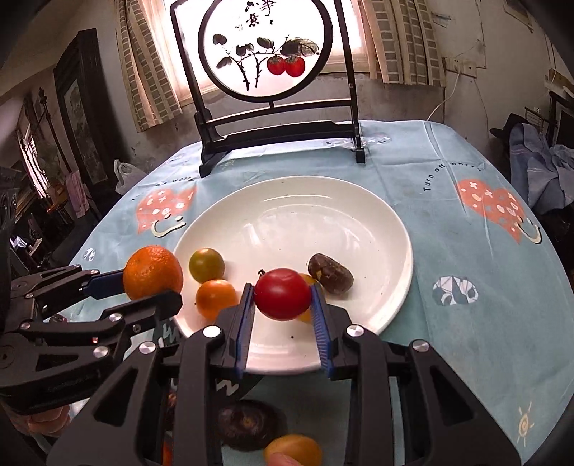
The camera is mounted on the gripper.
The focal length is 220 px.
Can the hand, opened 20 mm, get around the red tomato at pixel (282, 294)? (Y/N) N.
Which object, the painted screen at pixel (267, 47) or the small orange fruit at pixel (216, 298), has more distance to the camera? painted screen
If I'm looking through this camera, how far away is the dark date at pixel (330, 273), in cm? 17.1
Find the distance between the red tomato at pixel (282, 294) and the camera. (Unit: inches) 4.3
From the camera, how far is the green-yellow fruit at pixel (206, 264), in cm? 21.3
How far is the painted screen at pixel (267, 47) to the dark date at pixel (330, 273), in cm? 42.8
